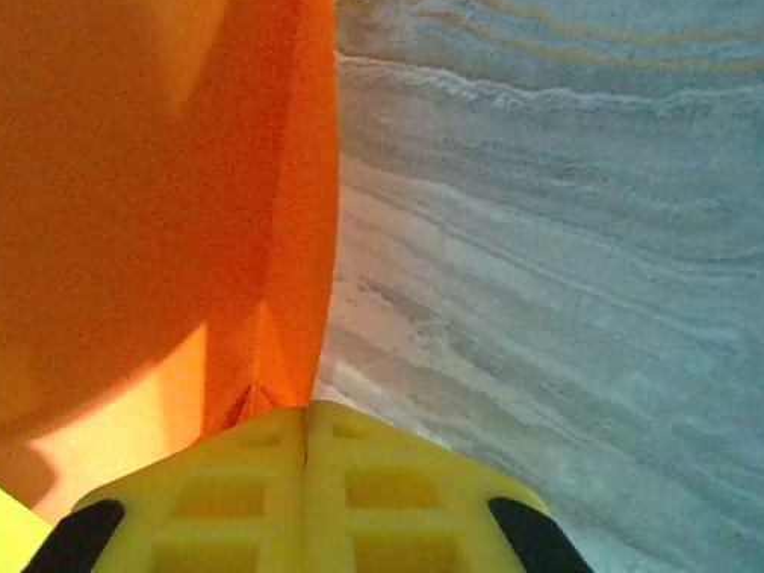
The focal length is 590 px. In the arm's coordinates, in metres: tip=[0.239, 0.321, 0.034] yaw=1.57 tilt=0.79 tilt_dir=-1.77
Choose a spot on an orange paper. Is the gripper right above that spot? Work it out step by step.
Orange paper: pixel (76, 103)
Where the gripper would land: (375, 386)
Error right in the image ≈ -0.022 m
Error up in the image ≈ 0.053 m
Image right, in the arm's axes = (cos(yaw), sin(yaw)) = (cos(1.57), sin(1.57)) = (0.001, 1.000)
Image up, in the arm's axes = (-sin(yaw), cos(yaw)) = (-1.000, 0.001)
Move = error right · image right + error up · image up = -0.022 · (0.001, 1.000) + 0.053 · (-1.000, 0.001) = (-0.053, -0.022) m
New position = tip + move = (0.239, 0.321) + (-0.053, -0.022) = (0.186, 0.299) m
Length of the move = √((-0.053)² + (-0.022)²) = 0.057 m
Lined up (within 0.02 m)? 0.057 ≥ 0.02, so no
